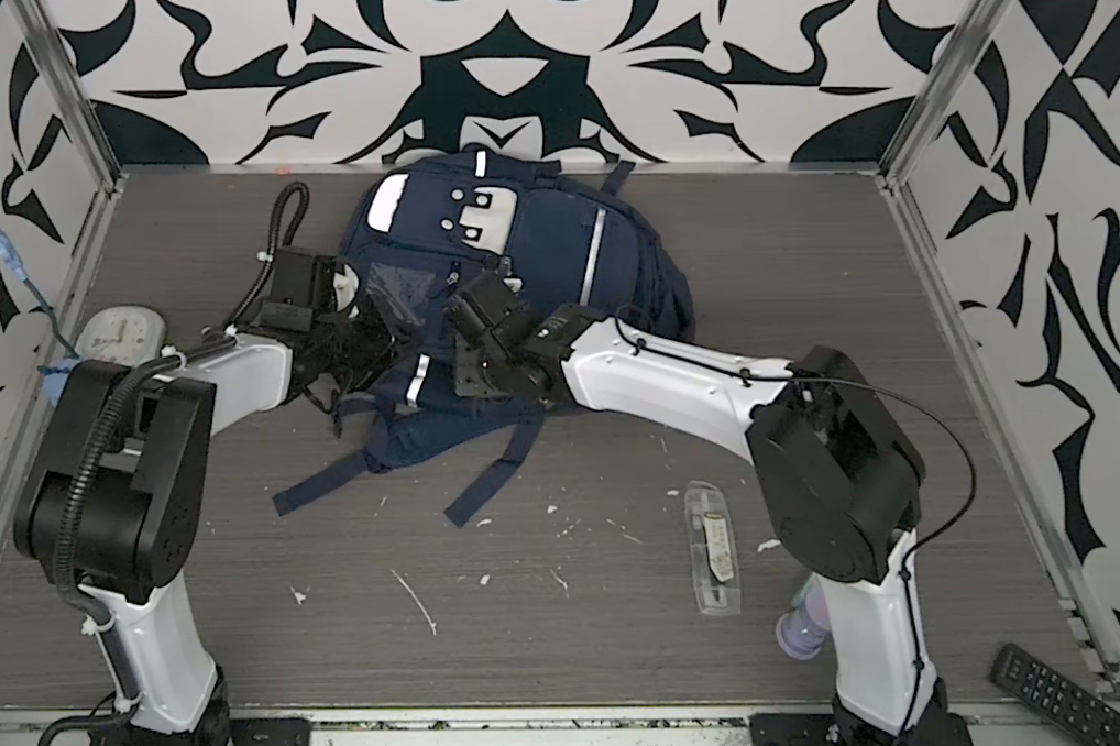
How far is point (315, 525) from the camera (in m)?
0.907
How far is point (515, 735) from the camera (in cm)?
78.1
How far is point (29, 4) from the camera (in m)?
1.036
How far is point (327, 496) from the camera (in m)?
0.921
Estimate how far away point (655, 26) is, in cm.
111.4
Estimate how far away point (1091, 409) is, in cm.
90.5
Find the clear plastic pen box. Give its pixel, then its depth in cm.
(715, 571), 85.4 cm
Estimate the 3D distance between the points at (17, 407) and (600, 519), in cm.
72.8
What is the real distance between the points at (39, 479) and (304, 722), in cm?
41.1
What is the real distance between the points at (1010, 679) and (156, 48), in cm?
119.7
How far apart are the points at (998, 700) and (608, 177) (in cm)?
76.1
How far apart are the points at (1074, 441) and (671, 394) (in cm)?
62.5
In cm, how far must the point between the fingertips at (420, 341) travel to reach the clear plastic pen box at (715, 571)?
39.9
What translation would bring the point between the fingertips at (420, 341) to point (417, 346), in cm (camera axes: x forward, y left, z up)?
-2.1, 0.3, -0.3
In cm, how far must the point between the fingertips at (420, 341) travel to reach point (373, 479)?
16.3
